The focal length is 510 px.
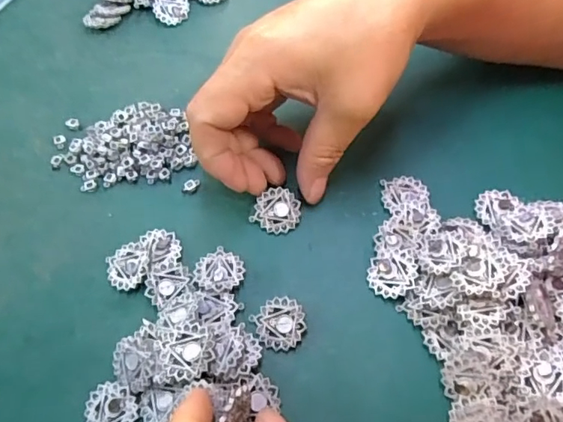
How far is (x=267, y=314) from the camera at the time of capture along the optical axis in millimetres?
233

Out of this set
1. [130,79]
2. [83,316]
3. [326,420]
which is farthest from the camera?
[130,79]

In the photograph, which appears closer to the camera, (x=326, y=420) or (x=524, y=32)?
(x=326, y=420)

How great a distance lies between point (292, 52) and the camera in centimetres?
21.0

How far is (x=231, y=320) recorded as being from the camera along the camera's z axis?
23.3 cm

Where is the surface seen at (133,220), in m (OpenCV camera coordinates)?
(-0.077, 0.005, 0.263)

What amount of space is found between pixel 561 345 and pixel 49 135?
0.28 metres

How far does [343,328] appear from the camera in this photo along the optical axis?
232 millimetres

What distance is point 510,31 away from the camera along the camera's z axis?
0.25 meters

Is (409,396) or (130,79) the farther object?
(130,79)

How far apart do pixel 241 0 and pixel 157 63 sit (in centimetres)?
7.7

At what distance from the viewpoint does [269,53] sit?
20.9 cm

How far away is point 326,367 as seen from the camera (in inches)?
8.82

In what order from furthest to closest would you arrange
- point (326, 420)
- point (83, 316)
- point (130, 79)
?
point (130, 79) > point (83, 316) > point (326, 420)

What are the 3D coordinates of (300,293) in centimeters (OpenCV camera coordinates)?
(0.9, 3.9, 24.2)

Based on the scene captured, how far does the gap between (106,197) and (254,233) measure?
84mm

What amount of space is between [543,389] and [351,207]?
117 mm

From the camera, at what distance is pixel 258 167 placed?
26.0 centimetres

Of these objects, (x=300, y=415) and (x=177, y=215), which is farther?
(x=177, y=215)

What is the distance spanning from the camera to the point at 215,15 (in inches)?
13.43

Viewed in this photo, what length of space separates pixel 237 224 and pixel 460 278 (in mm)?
110

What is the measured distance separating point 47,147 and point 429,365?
0.768 ft

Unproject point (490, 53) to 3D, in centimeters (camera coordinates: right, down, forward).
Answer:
(11.0, -8.3, 26.9)
